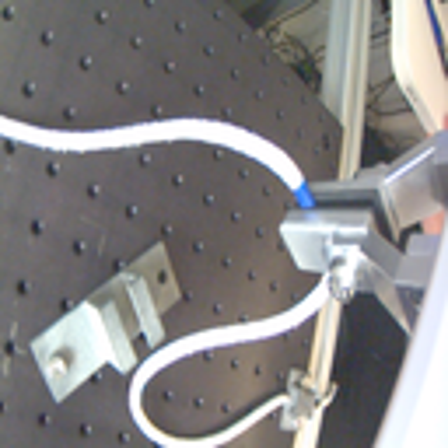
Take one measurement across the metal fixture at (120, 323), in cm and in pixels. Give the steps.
Physical span ≈ 8.9 cm
Opposite edges: (45, 380), (177, 281)
Span in pixels = √((177 - 45)² + (380 - 281)²) = 165 px
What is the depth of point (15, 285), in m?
0.17
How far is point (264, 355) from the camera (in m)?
0.28
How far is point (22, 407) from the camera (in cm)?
17.2
